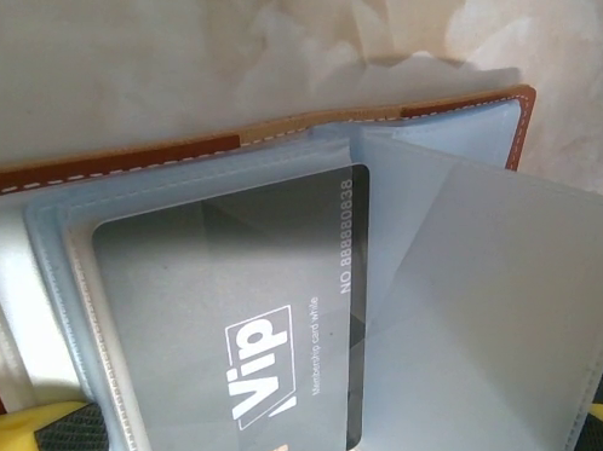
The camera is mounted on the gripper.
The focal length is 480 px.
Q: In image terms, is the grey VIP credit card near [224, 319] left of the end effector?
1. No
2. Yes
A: 2
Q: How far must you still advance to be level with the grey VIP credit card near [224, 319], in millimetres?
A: 10 mm
